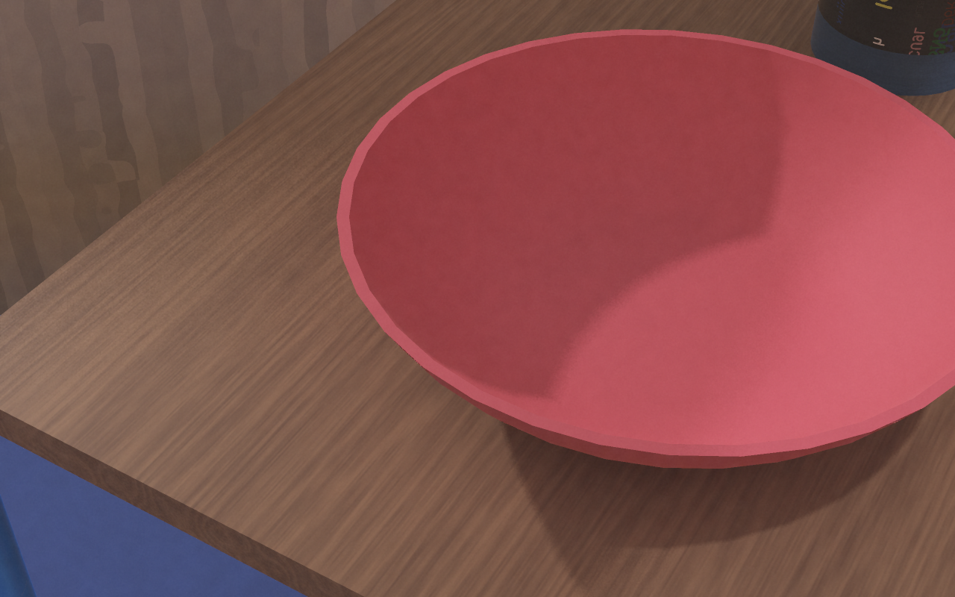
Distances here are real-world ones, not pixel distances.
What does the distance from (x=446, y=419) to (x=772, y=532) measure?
0.080m

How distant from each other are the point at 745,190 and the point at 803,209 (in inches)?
0.69

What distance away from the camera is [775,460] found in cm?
28.0

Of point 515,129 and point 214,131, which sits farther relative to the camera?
point 214,131

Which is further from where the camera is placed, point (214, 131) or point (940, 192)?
point (214, 131)

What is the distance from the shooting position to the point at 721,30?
1.513 ft

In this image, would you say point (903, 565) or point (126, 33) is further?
point (126, 33)

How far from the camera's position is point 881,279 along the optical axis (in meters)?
0.348

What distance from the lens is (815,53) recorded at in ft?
1.470

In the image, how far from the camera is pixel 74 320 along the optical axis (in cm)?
35.4

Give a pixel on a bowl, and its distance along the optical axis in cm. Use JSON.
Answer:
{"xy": [662, 245], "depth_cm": 37.1}

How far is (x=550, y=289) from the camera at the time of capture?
1.173 ft

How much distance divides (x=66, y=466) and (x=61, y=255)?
65.1 centimetres

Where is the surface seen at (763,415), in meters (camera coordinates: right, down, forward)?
(0.068, 0.028, 0.324)

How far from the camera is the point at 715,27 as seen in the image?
46.2 cm

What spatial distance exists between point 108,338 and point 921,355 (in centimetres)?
19.9

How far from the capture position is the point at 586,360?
1.109ft

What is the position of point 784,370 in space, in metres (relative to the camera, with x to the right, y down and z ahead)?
(0.075, 0.018, 0.335)
